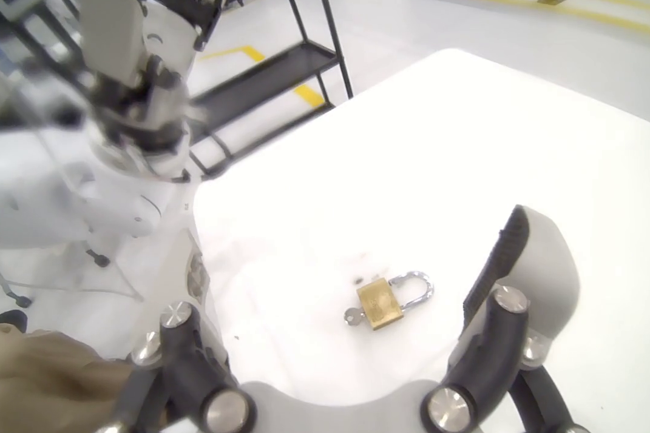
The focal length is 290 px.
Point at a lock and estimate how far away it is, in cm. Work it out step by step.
Position in the image: (381, 308)
Opposite edges: (345, 320), (429, 279)
Size in the image = √((429 − 345)² + (320 − 279)²) = 93 px
Actual size ≈ 9.8 cm
Distance from the camera = focal length × actual size / size in the image = 290 × 9.8 / 93 = 30.6 cm
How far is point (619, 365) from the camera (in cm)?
22.0
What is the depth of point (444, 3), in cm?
222.8
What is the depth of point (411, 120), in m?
0.48
